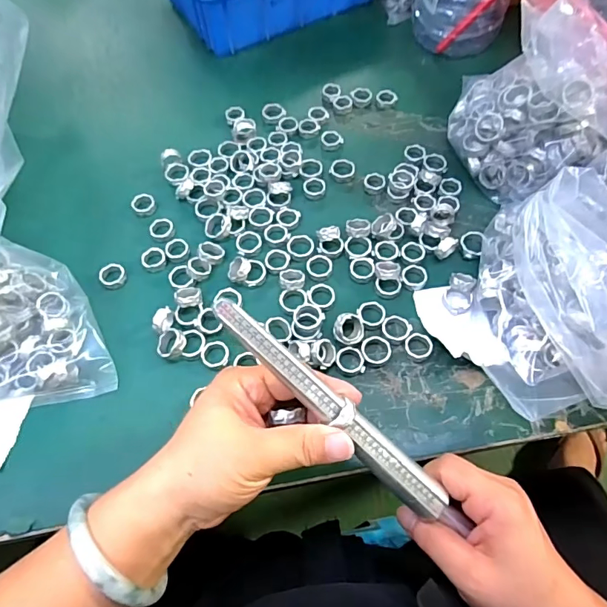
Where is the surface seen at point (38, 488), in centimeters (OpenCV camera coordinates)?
(-18.0, 12.6, 30.3)

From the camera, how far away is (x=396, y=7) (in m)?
0.542

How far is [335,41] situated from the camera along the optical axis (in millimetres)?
528

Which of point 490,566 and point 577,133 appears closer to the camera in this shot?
point 490,566

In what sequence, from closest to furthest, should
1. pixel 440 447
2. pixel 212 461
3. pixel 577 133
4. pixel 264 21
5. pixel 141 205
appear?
pixel 212 461, pixel 440 447, pixel 577 133, pixel 141 205, pixel 264 21

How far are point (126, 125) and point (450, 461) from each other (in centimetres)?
44.4

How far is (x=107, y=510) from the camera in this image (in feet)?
0.754

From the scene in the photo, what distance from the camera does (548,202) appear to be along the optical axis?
1.000 feet

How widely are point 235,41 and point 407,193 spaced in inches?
11.06

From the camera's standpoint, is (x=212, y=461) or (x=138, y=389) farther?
(x=138, y=389)

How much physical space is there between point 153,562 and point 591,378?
0.272 m

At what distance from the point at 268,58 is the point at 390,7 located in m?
0.170

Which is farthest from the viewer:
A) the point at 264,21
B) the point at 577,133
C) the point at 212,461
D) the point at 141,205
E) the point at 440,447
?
the point at 264,21

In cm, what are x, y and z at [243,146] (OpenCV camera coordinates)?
(-6.0, -15.5, 44.1)

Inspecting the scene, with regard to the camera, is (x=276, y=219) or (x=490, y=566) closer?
(x=490, y=566)

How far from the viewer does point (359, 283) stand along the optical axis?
14.54 inches

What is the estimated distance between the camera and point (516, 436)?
0.309 metres

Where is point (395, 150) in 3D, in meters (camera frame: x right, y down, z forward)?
(0.090, -0.151, 0.441)

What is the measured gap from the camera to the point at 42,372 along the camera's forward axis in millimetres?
321

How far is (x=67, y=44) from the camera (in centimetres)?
54.2

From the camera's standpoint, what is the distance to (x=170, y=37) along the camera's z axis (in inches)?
21.60

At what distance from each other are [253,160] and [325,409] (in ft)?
0.909

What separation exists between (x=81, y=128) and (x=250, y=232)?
0.236m
